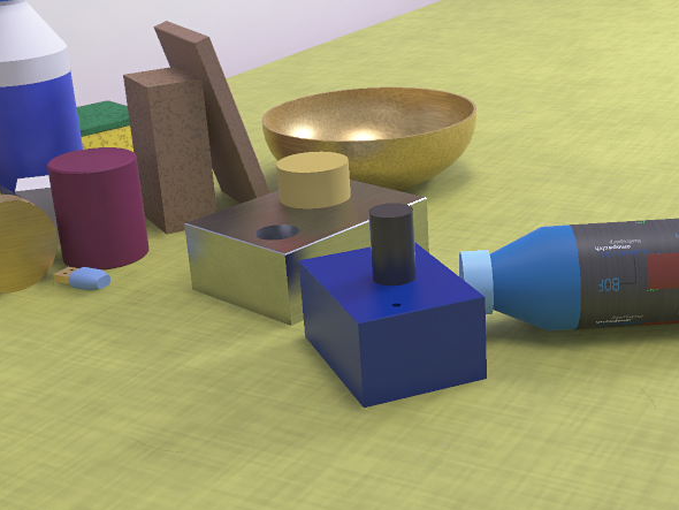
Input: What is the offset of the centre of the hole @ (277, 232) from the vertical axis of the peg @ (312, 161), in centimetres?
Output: 6
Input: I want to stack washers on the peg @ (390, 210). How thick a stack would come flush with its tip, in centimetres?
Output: 3
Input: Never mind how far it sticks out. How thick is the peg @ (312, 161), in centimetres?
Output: 4
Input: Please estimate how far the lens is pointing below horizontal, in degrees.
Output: 21
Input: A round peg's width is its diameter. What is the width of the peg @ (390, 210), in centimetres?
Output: 2
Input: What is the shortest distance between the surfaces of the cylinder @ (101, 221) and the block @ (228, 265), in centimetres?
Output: 6
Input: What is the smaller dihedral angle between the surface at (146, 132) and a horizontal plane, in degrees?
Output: 90
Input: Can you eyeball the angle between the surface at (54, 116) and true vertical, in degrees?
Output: 0
